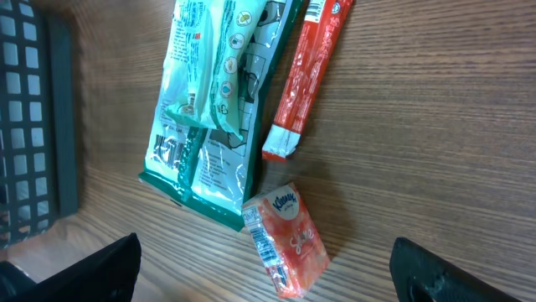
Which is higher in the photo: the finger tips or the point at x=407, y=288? the finger tips
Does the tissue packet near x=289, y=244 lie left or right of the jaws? right
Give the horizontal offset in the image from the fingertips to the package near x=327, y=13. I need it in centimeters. right by 4.4 centimeters
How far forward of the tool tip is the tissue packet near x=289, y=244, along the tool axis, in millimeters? 74 millimeters
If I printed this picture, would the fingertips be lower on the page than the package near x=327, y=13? yes
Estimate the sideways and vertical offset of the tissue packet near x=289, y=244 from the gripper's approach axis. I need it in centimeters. right by 1.6 centimeters, down by 6.8 centimeters
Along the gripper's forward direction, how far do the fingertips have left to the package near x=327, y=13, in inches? 5.9 inches
